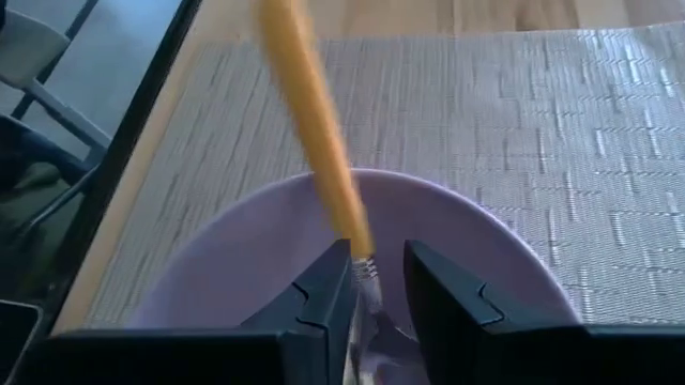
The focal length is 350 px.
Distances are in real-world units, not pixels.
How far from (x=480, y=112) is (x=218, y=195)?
0.184 m

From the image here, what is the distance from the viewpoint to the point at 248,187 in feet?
0.756

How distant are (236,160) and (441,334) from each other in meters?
0.203

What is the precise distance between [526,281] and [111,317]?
0.223 m

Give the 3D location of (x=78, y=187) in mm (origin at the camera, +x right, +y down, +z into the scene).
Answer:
(-192, -4, 245)

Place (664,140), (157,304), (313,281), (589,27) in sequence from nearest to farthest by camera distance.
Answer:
(313,281), (157,304), (664,140), (589,27)

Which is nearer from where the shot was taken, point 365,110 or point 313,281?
point 313,281

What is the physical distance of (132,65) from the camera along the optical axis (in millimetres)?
307

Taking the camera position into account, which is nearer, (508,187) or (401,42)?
(508,187)

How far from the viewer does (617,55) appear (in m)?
0.235

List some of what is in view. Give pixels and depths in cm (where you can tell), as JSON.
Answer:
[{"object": "orange-handled utensil", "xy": [311, 119]}, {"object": "lavender bowl", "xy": [215, 268], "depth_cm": 13.3}]

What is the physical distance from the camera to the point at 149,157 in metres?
0.258

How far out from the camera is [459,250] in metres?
0.126

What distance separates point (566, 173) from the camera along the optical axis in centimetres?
20.1

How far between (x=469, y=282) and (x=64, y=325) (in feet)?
0.789

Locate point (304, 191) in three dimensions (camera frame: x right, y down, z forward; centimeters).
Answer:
(-1.7, -0.1, 13.5)

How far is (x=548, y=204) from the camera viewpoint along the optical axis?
19.4cm

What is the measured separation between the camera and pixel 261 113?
261mm
